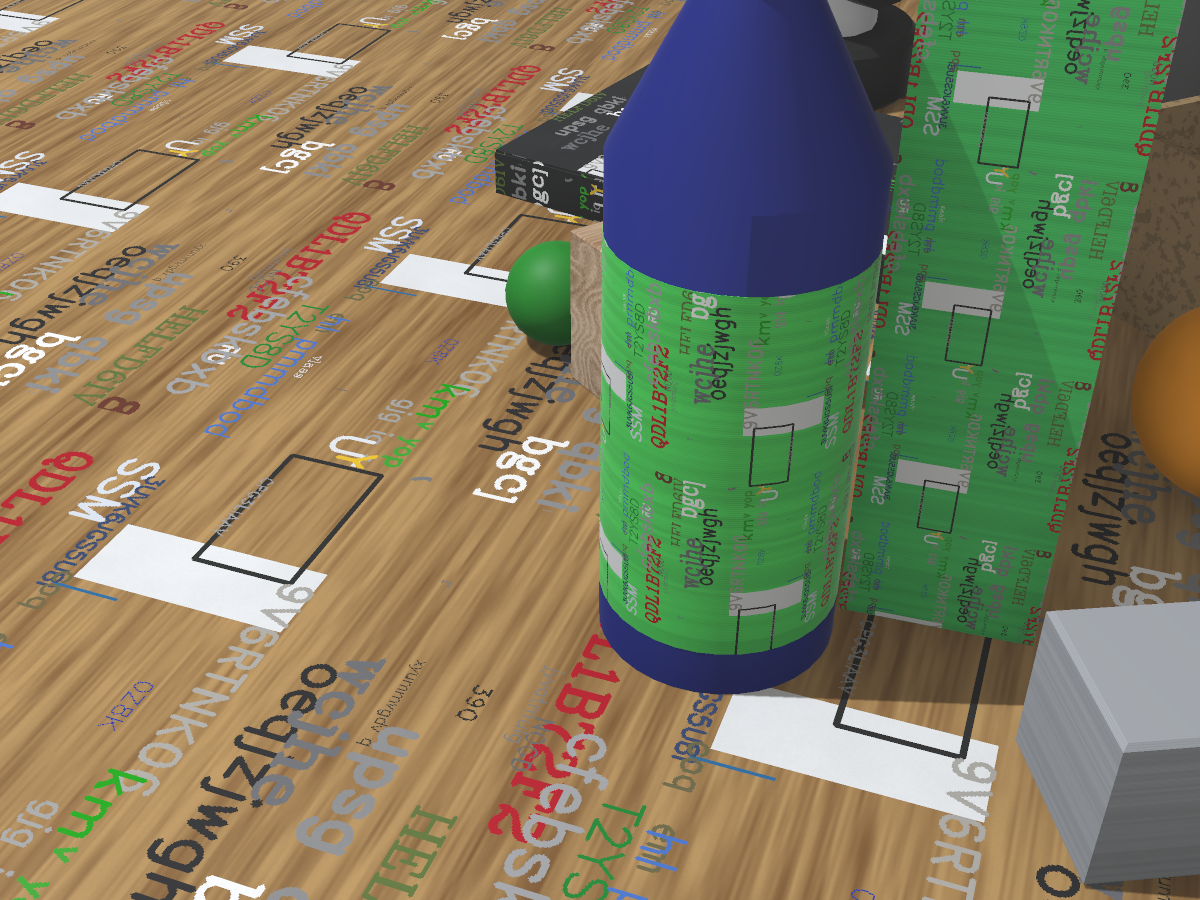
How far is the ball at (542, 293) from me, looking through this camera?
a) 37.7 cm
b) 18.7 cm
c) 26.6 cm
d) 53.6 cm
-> d)
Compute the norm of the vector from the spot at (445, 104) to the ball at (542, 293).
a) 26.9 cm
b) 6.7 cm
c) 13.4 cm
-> a)
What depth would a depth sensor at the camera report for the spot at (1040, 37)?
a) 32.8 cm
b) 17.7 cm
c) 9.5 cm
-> a)
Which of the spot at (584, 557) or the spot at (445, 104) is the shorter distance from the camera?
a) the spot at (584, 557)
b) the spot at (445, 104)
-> a)
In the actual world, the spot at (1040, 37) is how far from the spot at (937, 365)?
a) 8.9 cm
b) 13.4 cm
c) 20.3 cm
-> a)
